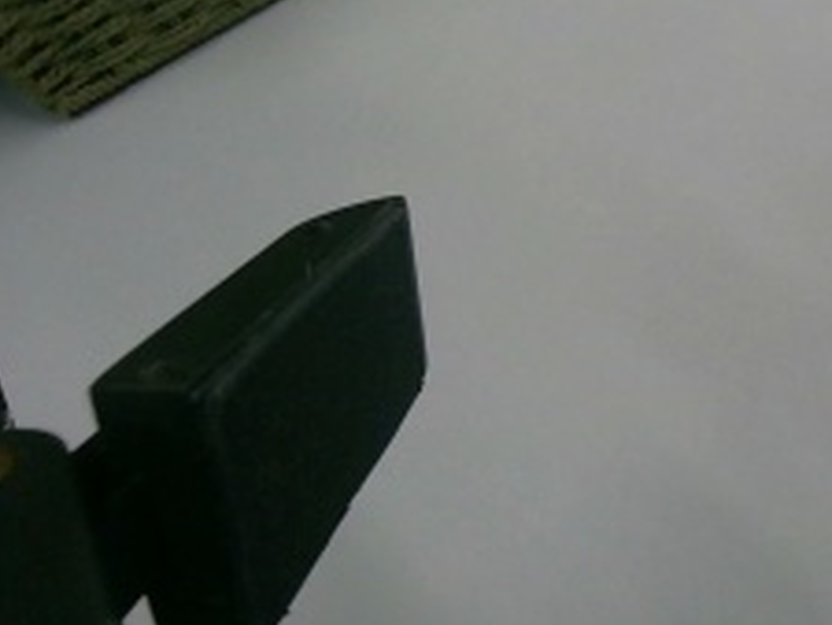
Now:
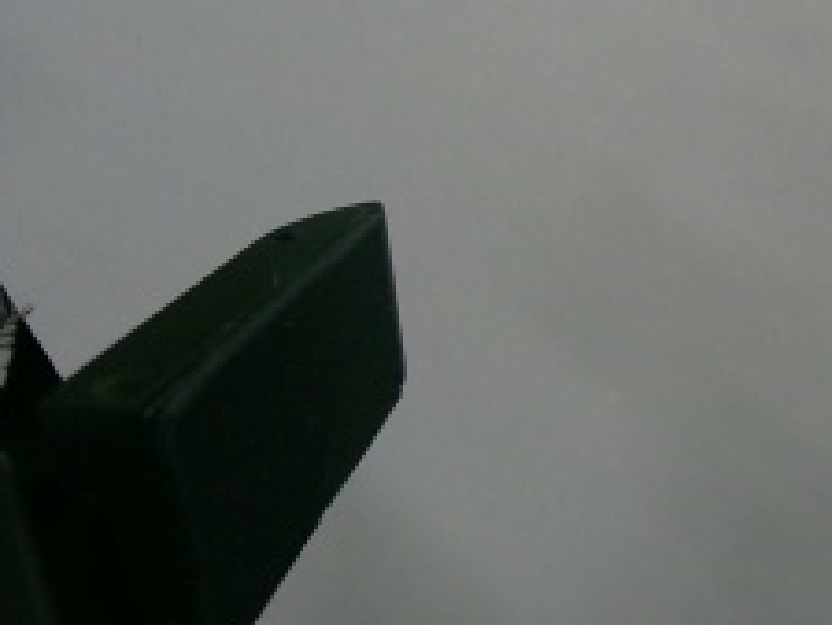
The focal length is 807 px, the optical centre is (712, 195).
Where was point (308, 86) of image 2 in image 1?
hidden
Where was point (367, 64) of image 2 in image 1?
[441, 347]
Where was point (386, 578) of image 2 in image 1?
out of view
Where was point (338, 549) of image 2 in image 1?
out of view
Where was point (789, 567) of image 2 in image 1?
out of view
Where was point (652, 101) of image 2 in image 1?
[724, 421]
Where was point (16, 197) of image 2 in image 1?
hidden
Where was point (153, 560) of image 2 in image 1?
on the gripper
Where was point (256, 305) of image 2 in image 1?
on the gripper
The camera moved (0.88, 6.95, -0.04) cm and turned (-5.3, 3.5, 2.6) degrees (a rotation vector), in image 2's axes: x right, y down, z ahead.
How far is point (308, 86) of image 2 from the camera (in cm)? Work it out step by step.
In image 1: hidden, so can't triangulate
Depth by eye ≈ 24.8 cm
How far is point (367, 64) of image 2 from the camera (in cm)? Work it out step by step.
In image 1: (441, 347)
Lens distortion: small
Without the rotation = (441, 347) rotated by (5.3, -3.5, -2.6) degrees = (395, 287)
Shift in y = 287 − 64 = 223 px
Pixels from centre = 287 − 195 = 92 px
Depth = (focal length × move down − pixels from centre × move ahead) / shift = (807 × 6.95 − 92 × (-0.04)) / 223 = (5608.65 − (-3.68)) / 223 = 5612.33 / 223 = 25.2 cm
